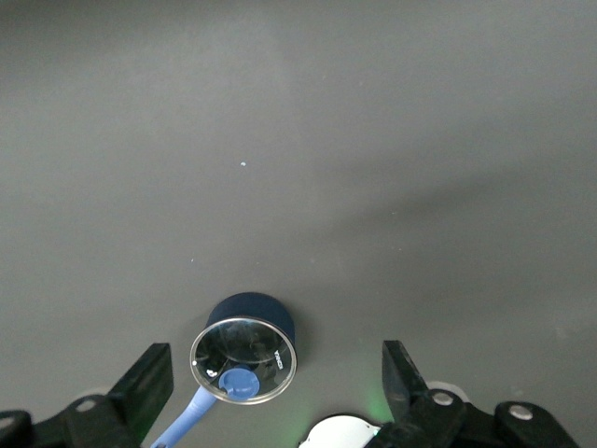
Prompt: In this picture, how far from the camera is the surface at [564, 111]?
[A] 10 inches
[B] 21 inches
[C] 42 inches
Response: B

Prompt: Determine whether the surface at [190, 64] is positioned at a distance of less than 8 inches from the camera.
[A] No
[B] Yes
Response: A

Prompt: Along the viewing direction, how far away is the saucepan at pixel [245, 343]?
[A] 34 inches
[B] 23 inches
[C] 49 inches
[D] 16 inches
Response: B

Prompt: Depth ordering question: the surface at [18, 430] in front of the surface at [159, 91] relative to the camera?
[A] No
[B] Yes
Response: B

Prompt: Tell me how far into the scene the surface at [28, 71] sits, measured from the camera.
[A] 20 inches
[B] 10 inches
Response: A

